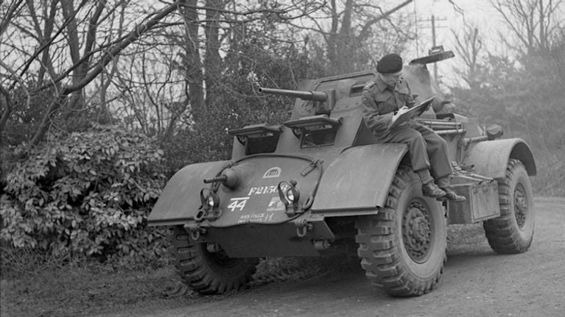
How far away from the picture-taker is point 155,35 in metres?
9.86

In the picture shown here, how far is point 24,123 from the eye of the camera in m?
10.3

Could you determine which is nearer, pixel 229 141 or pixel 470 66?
pixel 229 141

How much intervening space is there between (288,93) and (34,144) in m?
3.77

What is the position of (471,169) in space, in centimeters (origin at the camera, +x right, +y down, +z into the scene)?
(220, 13, 895)

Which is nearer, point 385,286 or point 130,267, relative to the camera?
point 385,286

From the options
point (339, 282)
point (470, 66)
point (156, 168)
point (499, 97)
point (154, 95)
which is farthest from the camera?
point (470, 66)

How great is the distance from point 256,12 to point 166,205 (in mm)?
2474

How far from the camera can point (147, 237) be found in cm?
1021

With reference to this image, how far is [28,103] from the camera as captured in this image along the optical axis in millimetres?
7632

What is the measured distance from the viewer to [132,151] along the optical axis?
10273mm

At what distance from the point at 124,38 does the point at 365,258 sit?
3982 mm

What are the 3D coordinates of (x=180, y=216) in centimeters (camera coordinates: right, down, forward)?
(-101, 58, 768)

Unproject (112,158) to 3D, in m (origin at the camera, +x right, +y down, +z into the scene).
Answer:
(-2.24, 0.00, 10.16)

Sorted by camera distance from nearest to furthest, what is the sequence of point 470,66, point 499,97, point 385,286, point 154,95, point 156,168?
point 385,286, point 156,168, point 154,95, point 499,97, point 470,66

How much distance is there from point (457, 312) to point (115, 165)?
5451 millimetres

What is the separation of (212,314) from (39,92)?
4.12 meters

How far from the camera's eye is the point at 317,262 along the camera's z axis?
9.91 meters

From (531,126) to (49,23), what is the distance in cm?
1832

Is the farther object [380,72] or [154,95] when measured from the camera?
[154,95]

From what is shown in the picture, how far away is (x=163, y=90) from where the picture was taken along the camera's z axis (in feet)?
42.3

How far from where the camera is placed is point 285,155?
25.8 feet

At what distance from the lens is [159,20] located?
30.9ft
